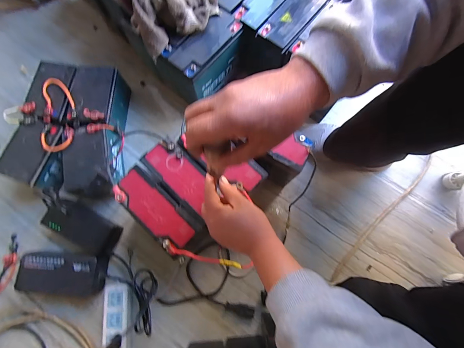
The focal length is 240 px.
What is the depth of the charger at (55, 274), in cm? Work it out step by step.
Endpoints: (18, 269), (105, 279)
Actual span ≈ 19.6 cm
Apparent span = √((105 − 18)² + (279 − 269)²) = 88 px
Depth = focal length × actual span / apparent span = 240 × 19.6 / 88 = 53.5 cm
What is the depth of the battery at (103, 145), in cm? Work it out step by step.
Endpoints: (104, 67), (83, 196)
Actual span ≈ 32.1 cm
Apparent span = √((104 − 83)² + (196 − 67)²) = 131 px
Depth = focal length × actual span / apparent span = 240 × 32.1 / 131 = 58.8 cm
